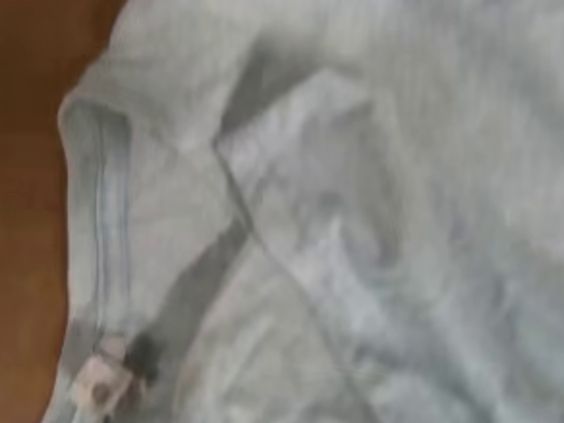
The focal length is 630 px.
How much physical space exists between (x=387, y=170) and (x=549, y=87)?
7.0cm

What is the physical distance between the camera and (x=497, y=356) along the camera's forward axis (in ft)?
0.73

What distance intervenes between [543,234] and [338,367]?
0.09 metres

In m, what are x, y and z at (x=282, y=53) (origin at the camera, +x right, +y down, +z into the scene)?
(0.000, -0.061, 0.241)

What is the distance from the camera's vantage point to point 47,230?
23.0 cm

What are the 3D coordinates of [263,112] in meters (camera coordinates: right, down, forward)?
(-0.007, -0.037, 0.237)

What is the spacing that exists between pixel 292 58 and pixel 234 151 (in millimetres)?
42

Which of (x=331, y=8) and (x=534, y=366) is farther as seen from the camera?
(x=331, y=8)

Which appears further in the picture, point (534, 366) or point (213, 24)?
point (213, 24)

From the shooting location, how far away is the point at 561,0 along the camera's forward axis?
244 mm

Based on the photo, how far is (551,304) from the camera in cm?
22.5

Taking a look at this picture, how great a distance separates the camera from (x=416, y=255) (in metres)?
0.23

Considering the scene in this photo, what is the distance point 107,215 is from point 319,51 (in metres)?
0.10

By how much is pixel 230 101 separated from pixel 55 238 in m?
0.08

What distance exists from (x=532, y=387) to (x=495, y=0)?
0.475 ft

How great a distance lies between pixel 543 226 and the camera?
23.0cm

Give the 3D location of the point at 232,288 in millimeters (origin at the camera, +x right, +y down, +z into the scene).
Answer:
(-18, 28, 226)

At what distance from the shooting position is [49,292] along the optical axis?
0.23m

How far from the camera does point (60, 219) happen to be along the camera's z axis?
231 millimetres

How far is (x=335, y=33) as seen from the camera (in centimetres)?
24.3
